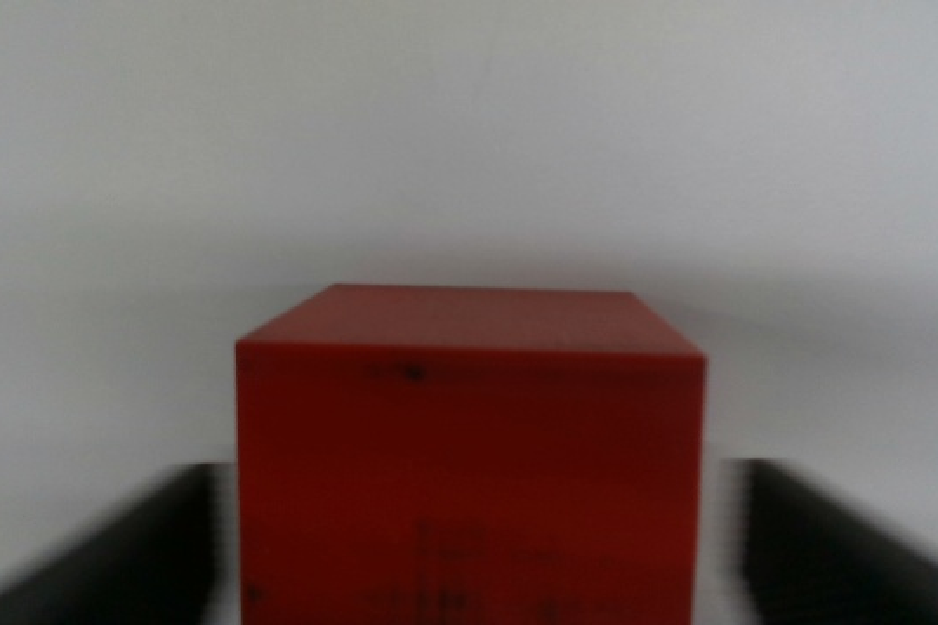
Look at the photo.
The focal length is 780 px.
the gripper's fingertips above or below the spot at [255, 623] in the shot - Above.
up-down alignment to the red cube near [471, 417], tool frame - Up 3.1 centimeters.
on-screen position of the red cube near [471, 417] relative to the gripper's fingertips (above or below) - Above.
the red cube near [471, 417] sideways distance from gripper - Left 0.4 centimeters.
